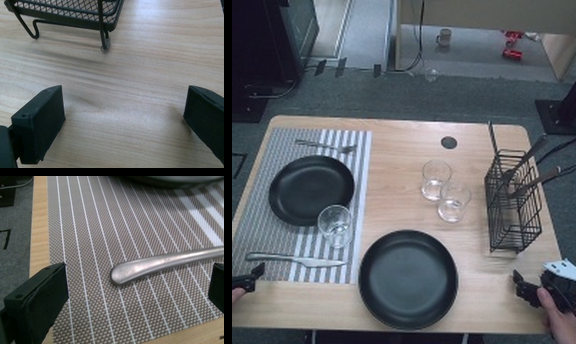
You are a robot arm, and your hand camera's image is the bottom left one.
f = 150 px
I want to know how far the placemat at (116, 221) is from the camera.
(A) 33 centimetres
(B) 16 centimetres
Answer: B
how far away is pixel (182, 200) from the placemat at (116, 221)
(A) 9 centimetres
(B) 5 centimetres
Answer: A
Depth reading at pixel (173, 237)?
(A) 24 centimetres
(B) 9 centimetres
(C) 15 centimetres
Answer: C
